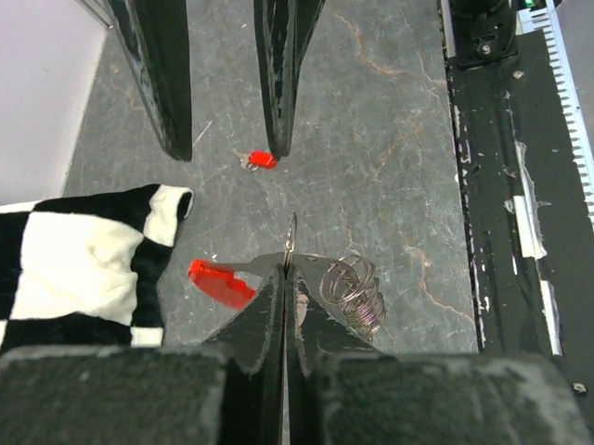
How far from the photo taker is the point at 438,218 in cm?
46.4

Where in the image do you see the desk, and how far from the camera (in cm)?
(374, 139), 53.5 cm

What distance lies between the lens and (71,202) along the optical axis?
53.2 cm

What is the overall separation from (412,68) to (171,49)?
512mm

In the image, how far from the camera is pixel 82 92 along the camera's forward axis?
853mm

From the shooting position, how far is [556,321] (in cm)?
38.1

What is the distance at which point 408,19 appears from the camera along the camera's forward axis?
0.582 meters

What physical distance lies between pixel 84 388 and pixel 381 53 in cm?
62.2

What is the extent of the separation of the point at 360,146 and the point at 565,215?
24.7cm

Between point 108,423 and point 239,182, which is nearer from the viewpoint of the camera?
point 108,423

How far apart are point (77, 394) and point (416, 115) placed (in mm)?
542

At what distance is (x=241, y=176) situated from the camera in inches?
23.67

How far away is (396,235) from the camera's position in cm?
47.7

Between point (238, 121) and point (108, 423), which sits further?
point (238, 121)

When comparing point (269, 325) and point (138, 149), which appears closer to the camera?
point (269, 325)

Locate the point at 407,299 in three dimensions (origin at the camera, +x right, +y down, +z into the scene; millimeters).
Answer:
(123, 86, 446)

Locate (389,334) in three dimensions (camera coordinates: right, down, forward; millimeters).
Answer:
(101, 123, 441)

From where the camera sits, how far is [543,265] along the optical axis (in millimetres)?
403

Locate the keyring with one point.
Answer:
[353, 292]
